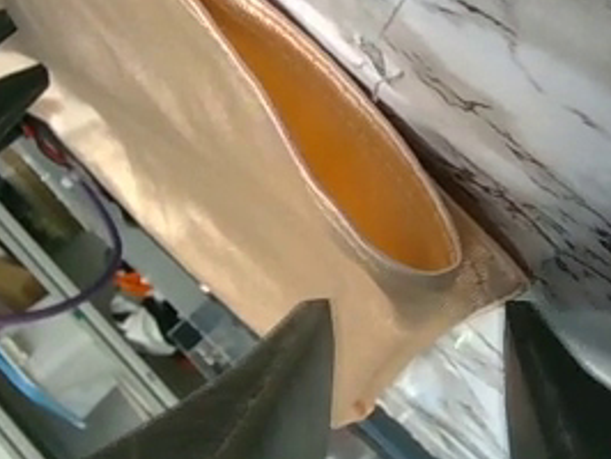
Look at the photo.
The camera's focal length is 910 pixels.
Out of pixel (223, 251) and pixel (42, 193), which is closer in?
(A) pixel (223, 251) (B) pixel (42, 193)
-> (A) pixel (223, 251)
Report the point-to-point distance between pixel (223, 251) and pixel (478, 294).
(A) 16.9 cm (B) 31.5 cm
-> (A) 16.9 cm
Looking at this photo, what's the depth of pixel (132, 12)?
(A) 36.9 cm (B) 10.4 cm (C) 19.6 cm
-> (C) 19.6 cm
